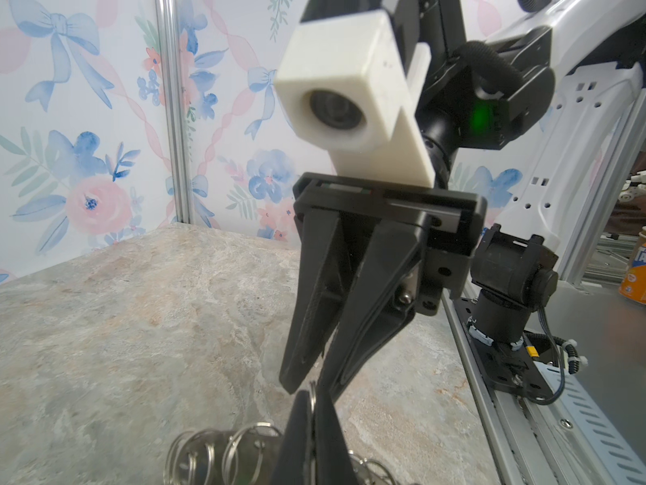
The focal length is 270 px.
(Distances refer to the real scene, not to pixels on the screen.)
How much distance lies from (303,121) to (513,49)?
0.226m

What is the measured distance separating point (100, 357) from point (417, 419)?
0.366 meters

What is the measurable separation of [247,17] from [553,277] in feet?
2.531

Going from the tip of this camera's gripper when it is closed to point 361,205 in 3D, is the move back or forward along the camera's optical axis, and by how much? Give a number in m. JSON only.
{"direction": "forward", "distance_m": 0.045}

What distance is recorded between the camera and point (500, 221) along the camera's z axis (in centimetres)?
37.2

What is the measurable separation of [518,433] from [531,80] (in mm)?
307

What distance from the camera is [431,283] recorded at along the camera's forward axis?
15.4cm

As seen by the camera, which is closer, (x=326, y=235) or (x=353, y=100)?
(x=353, y=100)

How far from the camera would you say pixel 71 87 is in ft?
1.665

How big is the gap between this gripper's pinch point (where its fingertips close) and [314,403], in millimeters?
11

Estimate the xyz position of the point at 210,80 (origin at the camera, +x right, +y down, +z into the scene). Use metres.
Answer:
(-0.298, -0.398, 0.710)

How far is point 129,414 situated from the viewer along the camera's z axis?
0.249m

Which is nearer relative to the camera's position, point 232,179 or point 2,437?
point 2,437

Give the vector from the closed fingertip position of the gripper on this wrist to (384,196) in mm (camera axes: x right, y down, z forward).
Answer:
(36, -74, 47)

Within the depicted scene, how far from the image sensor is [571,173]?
0.333 metres

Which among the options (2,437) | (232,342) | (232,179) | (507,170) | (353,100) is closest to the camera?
(353,100)

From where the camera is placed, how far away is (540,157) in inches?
13.76

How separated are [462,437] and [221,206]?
754 mm

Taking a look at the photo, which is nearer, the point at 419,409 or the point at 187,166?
the point at 419,409

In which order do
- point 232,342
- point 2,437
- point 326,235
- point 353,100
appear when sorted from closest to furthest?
point 353,100 < point 326,235 < point 2,437 < point 232,342

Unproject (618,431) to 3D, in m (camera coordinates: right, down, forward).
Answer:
(0.314, 0.187, 0.298)

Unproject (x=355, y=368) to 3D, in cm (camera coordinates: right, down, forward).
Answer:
(1.5, 5.6, 12.8)

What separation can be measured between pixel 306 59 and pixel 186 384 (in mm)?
319

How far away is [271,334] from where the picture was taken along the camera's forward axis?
1.234 ft

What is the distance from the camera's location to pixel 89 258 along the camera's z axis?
524mm

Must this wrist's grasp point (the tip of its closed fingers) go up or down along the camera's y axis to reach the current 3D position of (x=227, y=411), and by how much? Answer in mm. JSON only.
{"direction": "down", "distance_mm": 105}

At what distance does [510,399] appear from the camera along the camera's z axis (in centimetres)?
32.1
